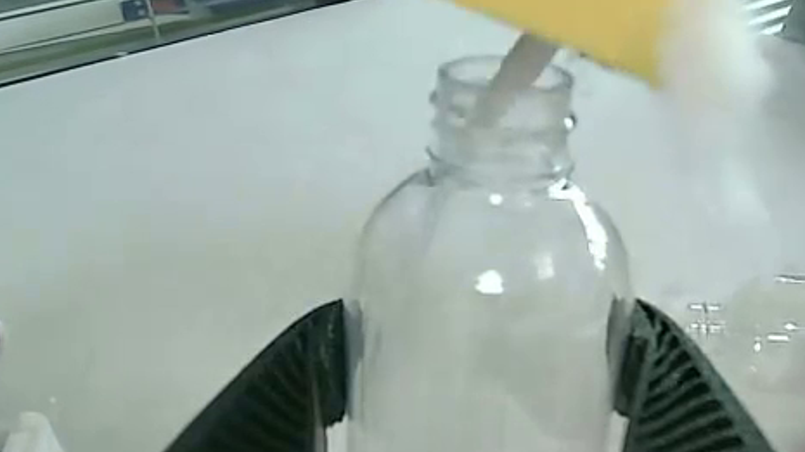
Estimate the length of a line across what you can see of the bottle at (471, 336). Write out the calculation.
Physical size ≈ 4.2 cm
Edge pixels: (348, 336), (618, 336)
Size in pixels = 618 - 348 = 270 px
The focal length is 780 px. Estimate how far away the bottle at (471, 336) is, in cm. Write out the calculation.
Depth = focal length · physical size / size in pixels = 780 · 4.2 / 270 = 12.1 cm
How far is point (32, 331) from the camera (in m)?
0.335
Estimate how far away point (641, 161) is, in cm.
44.2
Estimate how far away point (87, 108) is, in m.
0.532
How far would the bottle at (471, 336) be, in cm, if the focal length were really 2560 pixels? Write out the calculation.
Depth = focal length · physical size / size in pixels = 2560 · 4.2 / 270 = 39.8 cm
